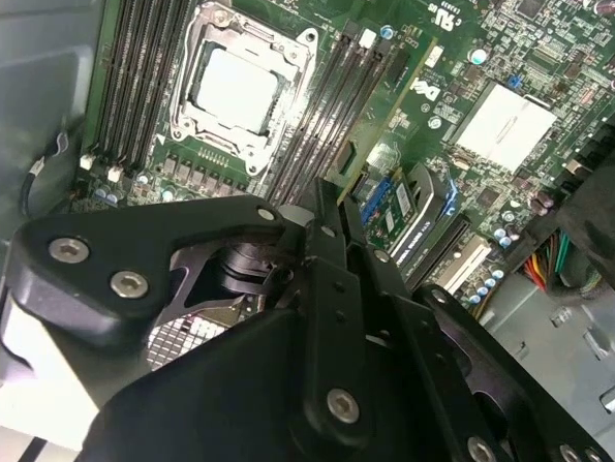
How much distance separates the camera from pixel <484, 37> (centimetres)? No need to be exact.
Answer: about 23cm
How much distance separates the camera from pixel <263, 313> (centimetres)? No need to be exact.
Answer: about 9cm
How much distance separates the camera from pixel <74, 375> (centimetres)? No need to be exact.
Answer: about 6cm
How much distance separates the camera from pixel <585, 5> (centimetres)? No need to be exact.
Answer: about 22cm
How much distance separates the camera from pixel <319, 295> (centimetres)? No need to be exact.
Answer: about 9cm
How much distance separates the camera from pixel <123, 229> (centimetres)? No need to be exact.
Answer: about 8cm
